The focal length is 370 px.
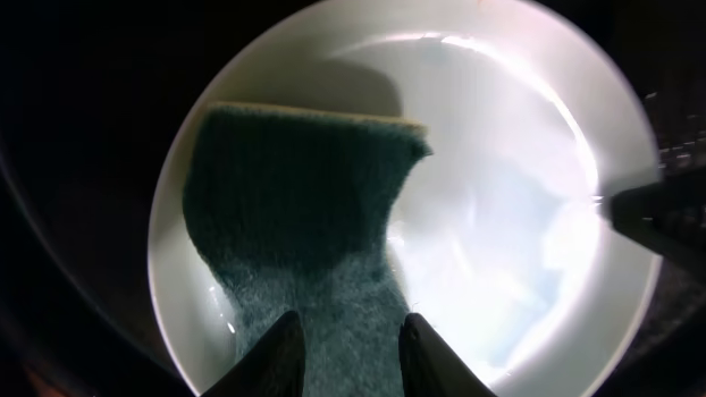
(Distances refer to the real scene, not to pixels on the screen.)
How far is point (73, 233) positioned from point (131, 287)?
2.8cm

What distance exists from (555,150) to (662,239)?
1.89 inches

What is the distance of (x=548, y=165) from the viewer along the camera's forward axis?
150mm

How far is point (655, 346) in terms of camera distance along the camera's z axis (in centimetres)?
17.9

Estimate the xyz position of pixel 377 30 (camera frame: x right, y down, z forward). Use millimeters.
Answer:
(8, -58, 128)

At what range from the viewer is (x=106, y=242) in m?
0.14

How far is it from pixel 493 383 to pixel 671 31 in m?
0.17

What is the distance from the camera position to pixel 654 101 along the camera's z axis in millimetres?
154

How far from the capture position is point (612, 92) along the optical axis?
13.3cm

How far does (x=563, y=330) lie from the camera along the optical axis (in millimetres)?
167

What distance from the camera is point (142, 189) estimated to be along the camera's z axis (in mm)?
133

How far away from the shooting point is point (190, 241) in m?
0.13

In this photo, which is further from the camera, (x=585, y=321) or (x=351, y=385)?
(x=585, y=321)

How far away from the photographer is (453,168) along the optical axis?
14.5cm

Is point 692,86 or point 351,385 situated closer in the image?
point 351,385

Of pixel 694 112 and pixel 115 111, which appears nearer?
pixel 115 111

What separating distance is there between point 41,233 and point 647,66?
0.24 metres

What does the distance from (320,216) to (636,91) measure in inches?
5.57

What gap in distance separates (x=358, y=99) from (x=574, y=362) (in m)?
0.15

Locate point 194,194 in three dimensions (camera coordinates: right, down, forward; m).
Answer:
(-0.049, -0.001, 0.114)

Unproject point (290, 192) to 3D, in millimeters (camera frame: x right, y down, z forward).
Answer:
(-19, -2, 112)
